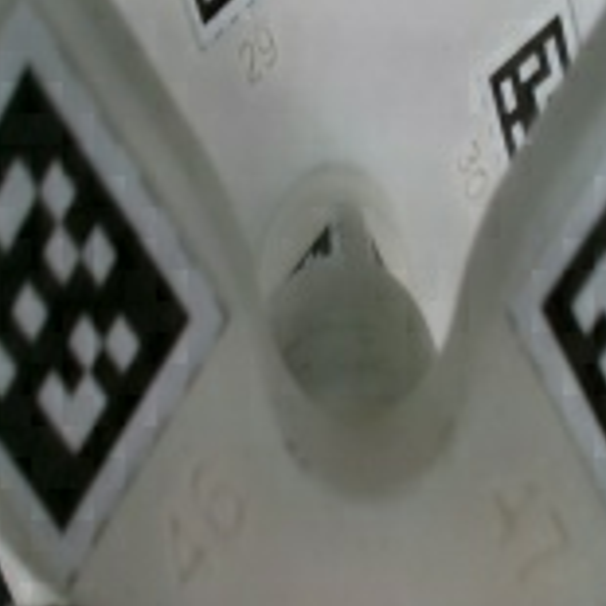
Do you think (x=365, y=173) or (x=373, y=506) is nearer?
(x=373, y=506)

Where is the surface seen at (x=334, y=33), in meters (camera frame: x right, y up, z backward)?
(0.008, 0.041, -0.167)

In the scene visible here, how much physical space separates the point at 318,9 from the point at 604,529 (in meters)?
0.123

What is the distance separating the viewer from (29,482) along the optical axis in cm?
6.2

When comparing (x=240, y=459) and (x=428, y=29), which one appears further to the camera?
(x=428, y=29)

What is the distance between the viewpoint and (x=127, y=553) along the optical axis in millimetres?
64

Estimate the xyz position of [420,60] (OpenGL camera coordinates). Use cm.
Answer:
(3.2, 3.7, -16.7)

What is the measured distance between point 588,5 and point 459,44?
35mm

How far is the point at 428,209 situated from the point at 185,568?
12.3 cm

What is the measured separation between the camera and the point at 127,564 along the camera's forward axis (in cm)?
6.5

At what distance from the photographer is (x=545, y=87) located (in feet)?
0.547

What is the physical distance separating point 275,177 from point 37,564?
0.116 meters

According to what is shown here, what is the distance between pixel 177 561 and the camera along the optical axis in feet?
0.212

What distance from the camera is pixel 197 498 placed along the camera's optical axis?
2.47 inches

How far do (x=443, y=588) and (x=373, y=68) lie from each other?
11.7cm

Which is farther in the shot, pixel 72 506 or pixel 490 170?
pixel 490 170

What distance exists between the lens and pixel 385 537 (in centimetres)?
6.3

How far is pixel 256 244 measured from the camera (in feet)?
0.581

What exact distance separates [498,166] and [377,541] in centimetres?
12.3

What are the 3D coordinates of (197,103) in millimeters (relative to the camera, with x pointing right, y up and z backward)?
(-28, 30, -171)

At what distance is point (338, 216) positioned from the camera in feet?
0.480
